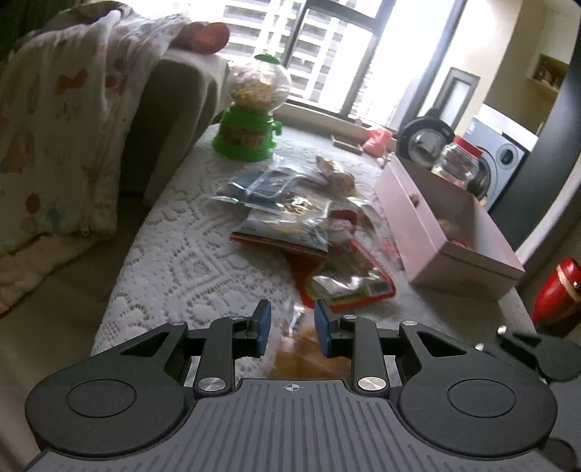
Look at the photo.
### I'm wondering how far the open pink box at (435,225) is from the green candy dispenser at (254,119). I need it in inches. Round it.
10 in.

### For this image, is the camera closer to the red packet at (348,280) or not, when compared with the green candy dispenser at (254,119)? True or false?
True.

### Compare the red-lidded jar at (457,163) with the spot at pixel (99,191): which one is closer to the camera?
The spot at pixel (99,191).

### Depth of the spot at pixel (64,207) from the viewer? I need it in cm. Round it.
24 cm.

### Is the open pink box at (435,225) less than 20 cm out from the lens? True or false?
False.

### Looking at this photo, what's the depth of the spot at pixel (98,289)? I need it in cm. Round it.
23 cm.

